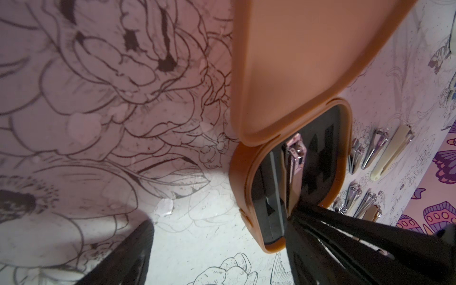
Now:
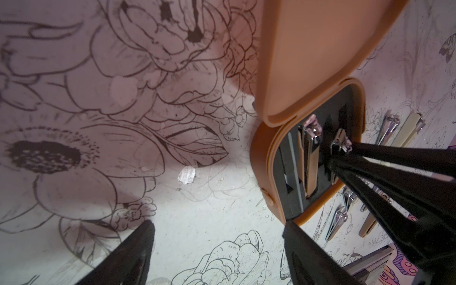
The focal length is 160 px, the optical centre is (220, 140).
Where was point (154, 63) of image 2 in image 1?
[119, 96]
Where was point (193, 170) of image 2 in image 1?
[171, 202]
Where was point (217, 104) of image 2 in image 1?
[195, 133]
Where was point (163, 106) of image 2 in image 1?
[133, 140]
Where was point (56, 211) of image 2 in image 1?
[9, 262]
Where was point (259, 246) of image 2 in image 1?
[246, 267]
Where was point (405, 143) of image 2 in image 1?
[395, 155]
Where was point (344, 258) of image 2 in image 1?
hidden
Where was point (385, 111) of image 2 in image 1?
[375, 125]
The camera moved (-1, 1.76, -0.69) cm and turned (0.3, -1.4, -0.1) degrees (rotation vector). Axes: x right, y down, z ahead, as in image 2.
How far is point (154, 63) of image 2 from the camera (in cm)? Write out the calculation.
Same point in image 1: (119, 96)
Lens distortion: small
Corrected for the turn = (119, 96) rotated by (-0.3, 1.4, 0.1) degrees = (125, 97)
Shift in y = 97 - 63 = 34 px
Pixels from centre = 97 - 140 = -43 px
Depth = (focal length * move down - pixels from centre * move ahead) / shift = (160 * 1.76 - (-43) * (-0.69)) / 34 = (281.6 - 29.67) / 34 = 251.93 / 34 = 7.4 cm
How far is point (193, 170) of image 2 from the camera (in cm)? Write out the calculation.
Same point in image 1: (171, 202)
Lens distortion: small
Corrected for the turn = (171, 202) rotated by (-0.3, 1.4, 0.1) degrees = (175, 202)
Shift in y = 202 - 170 = 32 px
Pixels from centre = 202 - 140 = 62 px
Depth = (focal length * move down - pixels from centre * move ahead) / shift = (160 * 1.76 - 62 * (-0.69)) / 32 = (281.6 - (-42.78)) / 32 = 324.38 / 32 = 10.1 cm
